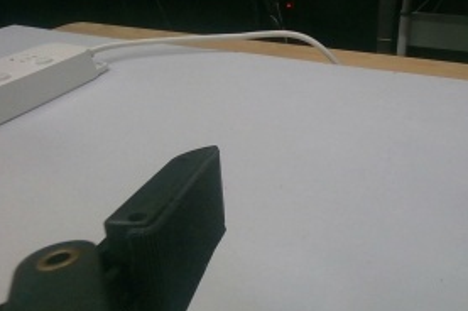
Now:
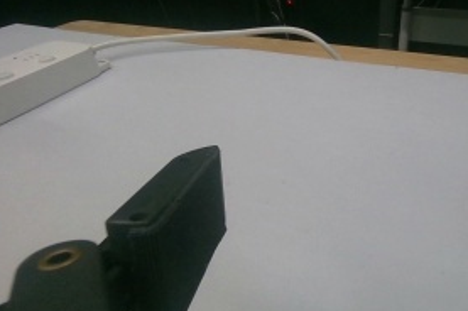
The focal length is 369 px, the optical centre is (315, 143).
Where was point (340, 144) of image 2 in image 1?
[338, 149]
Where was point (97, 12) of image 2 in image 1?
[95, 14]
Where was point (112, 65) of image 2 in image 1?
[110, 67]
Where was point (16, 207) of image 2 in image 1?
[9, 210]
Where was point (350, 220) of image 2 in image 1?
[348, 226]
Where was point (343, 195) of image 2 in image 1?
[341, 200]
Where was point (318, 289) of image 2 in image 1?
[315, 296]
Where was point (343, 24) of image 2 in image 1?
[342, 28]
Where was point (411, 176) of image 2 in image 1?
[409, 182]
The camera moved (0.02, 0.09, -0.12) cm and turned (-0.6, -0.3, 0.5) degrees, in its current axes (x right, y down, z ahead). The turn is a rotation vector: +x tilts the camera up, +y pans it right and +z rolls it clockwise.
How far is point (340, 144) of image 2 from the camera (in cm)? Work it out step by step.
Match in image 1: (338, 149)
Lens distortion: small
With the camera's turn undone = (338, 149) rotated by (0.6, 0.3, -0.5) degrees = (340, 145)
Parallax in y = 145 − 144 = 1 px, too small to triangulate
Depth ≈ 28.2 cm
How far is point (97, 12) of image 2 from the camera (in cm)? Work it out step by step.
Match in image 1: (95, 14)
Lens distortion: small
With the camera's turn undone = (95, 14) rotated by (0.6, 0.3, -0.5) degrees = (96, 12)
Parallax in x = 96 − 97 = -1 px, too small to triangulate
Depth ≈ 135.7 cm
